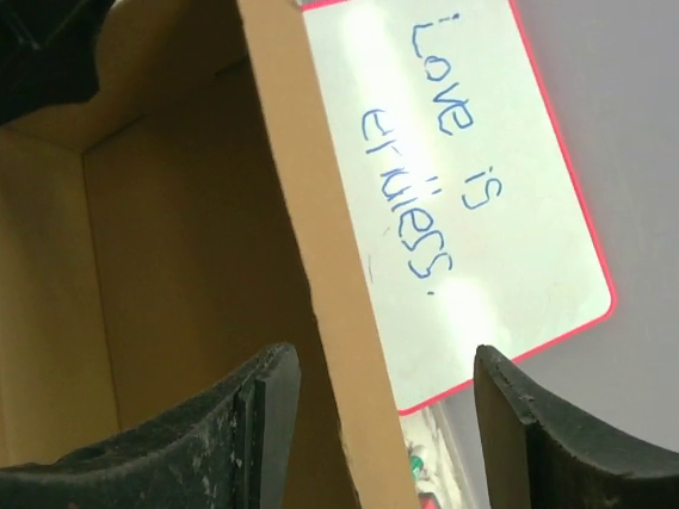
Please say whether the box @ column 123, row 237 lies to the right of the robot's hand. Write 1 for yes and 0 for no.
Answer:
0
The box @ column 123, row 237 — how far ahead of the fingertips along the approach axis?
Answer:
I'd say 0.144 meters.
